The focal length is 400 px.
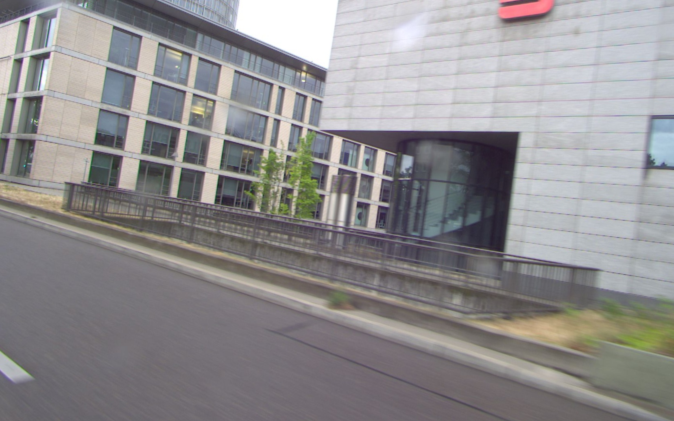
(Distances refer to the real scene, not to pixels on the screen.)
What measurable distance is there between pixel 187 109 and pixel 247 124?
21.5 ft

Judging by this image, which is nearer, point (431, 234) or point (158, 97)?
point (431, 234)

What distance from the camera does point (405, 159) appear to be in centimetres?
1748

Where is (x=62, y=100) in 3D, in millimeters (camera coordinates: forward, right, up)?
(35201, -23195, 8945)

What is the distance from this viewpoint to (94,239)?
9.13 meters

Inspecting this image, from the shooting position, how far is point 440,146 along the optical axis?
17.6 metres

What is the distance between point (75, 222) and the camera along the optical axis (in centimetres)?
1063

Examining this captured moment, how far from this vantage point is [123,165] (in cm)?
3805

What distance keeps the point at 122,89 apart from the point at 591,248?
3984cm

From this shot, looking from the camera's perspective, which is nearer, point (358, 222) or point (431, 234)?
point (431, 234)

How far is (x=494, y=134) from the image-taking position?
555 inches

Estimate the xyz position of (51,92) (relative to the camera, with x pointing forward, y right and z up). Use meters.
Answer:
(34.75, -23.77, 9.54)

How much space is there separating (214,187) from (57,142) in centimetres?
1373

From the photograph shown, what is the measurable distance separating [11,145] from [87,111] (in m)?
8.24

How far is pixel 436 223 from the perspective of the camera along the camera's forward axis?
56.8 feet

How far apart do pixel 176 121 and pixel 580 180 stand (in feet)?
132

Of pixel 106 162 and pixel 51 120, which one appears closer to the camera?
pixel 51 120

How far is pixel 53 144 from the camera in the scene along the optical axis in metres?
35.0

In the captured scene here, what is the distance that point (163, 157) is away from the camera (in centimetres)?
4708

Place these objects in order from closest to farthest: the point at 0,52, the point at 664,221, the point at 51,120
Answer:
1. the point at 664,221
2. the point at 51,120
3. the point at 0,52

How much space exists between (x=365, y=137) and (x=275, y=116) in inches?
1188

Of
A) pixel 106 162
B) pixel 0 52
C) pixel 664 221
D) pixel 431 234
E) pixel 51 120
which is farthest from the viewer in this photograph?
pixel 0 52

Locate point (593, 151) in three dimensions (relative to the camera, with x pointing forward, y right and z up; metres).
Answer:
(12.01, 7.94, 1.75)
